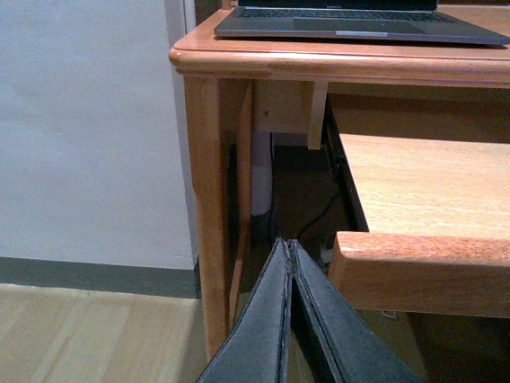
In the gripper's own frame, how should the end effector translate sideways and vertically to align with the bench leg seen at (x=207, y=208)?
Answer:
6.4 centimetres left and 18.5 centimetres down
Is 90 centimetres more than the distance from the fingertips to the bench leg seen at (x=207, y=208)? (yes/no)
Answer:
yes
